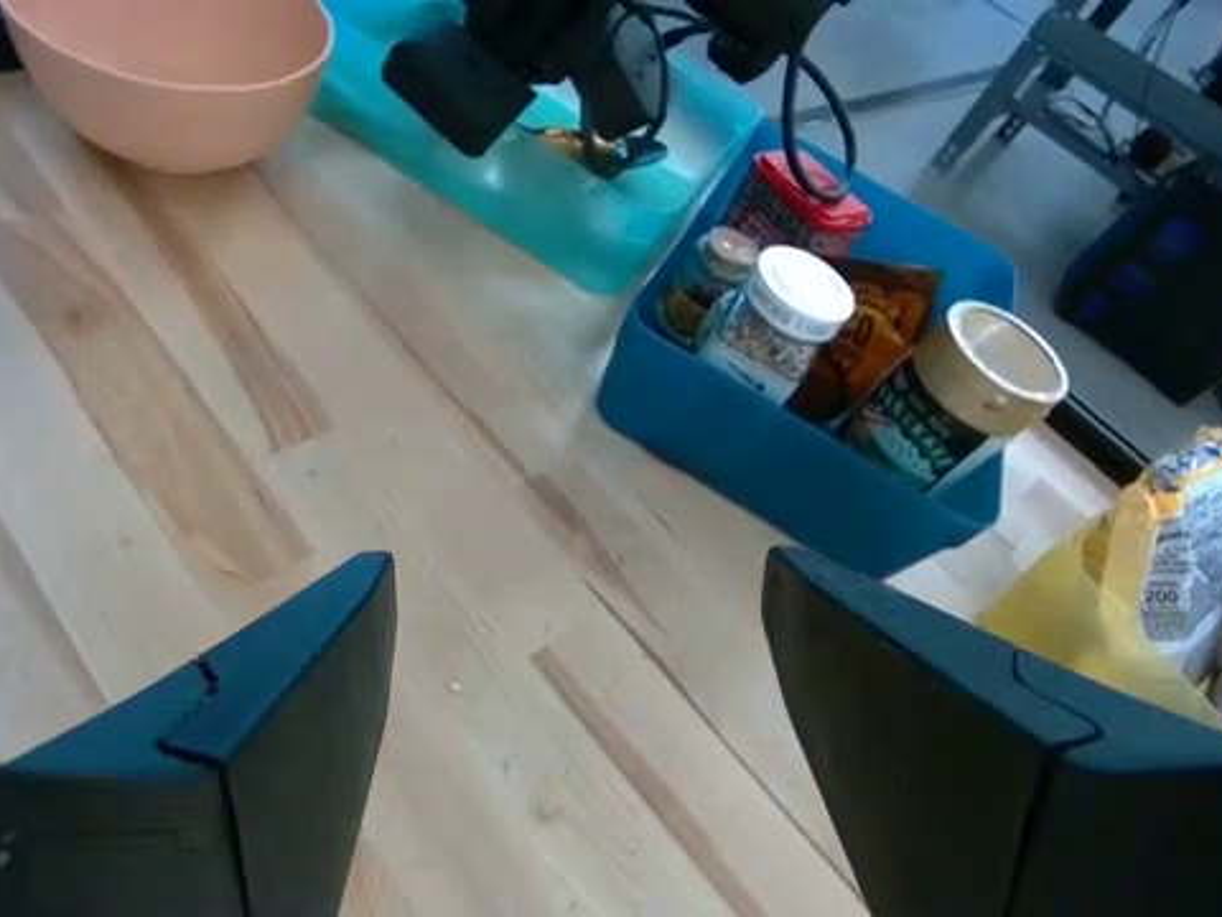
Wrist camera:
> If this camera image were flipped horizontally twice, which side of the white-capped jar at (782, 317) would the tan lid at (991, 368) be on: right or left?
Right
> Suppose someone pokes the pink bowl at (154, 49) so it slides left in the picture; does it go toward the centre or away from the centre of the frame?
Away from the centre
> If a tool must reach the white-capped jar from the side not facing the tan lid, is that right or left, from the camera's view?
Left
